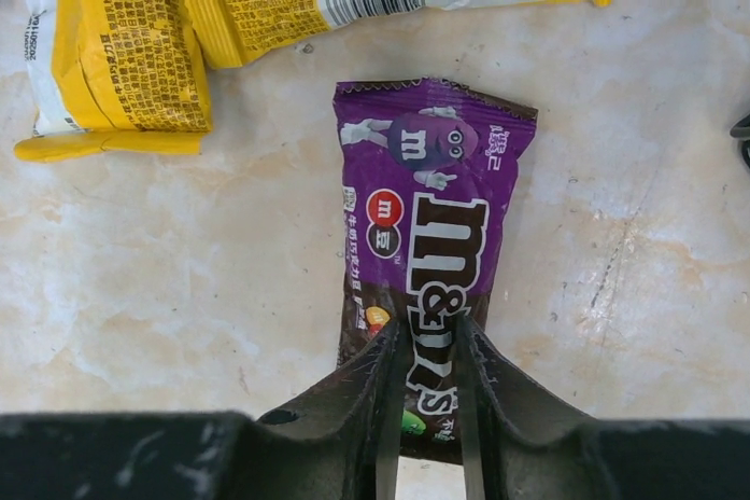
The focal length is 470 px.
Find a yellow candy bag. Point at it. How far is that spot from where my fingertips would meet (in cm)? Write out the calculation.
Where the fingertips would meet: pixel (431, 326), depth ≈ 14.9 cm
Yellow candy bag: pixel (112, 49), depth ≈ 12.8 cm
Forward = object depth - fingertip depth = 12.8 - 14.9 = -2.1 cm
Right of the fingertips ≈ -8.8 cm
Down from the fingertips ≈ -7.9 cm
Distance = sqrt(forward^2 + right^2 + down^2) = sqrt((-2.1)^2 + (-8.8)^2 + (-7.9)^2) = 12.0 cm
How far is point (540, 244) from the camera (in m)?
0.16
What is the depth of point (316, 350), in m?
0.17
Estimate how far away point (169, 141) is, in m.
0.13
